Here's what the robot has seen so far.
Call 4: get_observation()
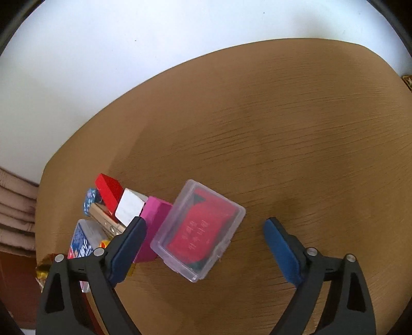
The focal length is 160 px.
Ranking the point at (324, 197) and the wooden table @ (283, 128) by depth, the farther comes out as the wooden table @ (283, 128).
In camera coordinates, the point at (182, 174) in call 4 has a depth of 15.6 cm.
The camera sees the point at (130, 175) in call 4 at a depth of 18.5 cm.
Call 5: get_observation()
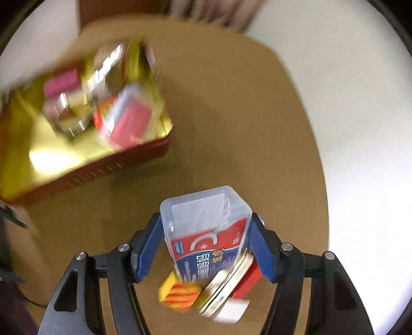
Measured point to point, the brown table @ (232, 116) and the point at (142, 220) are 16.9 cm apart.
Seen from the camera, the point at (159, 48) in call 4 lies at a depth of 22.4 cm.
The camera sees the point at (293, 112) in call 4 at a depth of 13.2 cm.
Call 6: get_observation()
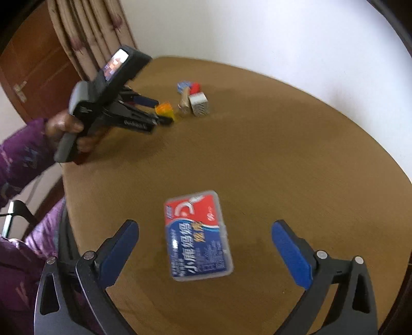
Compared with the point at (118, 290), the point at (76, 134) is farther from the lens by 3.2 cm.
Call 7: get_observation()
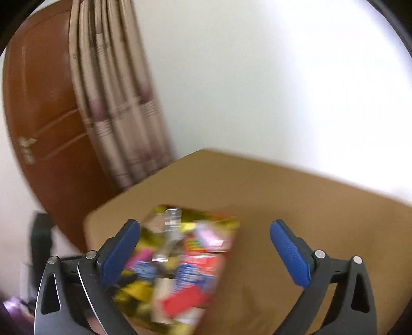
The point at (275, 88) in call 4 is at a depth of 14.8 cm.
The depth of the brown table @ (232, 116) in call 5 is 20.2 cm.
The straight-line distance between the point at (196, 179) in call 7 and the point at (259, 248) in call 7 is 32.2 cm.
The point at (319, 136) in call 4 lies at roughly 11.6 cm from the camera.
